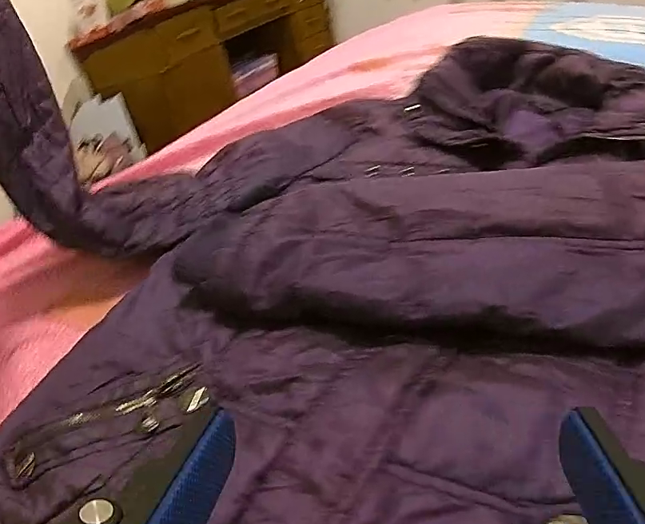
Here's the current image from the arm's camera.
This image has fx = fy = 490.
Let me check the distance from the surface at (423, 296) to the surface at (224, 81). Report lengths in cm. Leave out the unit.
177.7
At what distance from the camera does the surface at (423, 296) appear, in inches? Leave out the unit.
9.3
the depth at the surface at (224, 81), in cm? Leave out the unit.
180.3
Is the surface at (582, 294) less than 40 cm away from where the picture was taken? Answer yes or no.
Yes
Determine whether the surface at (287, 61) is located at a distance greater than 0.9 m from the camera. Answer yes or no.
Yes
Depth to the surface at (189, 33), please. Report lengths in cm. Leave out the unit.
161.2
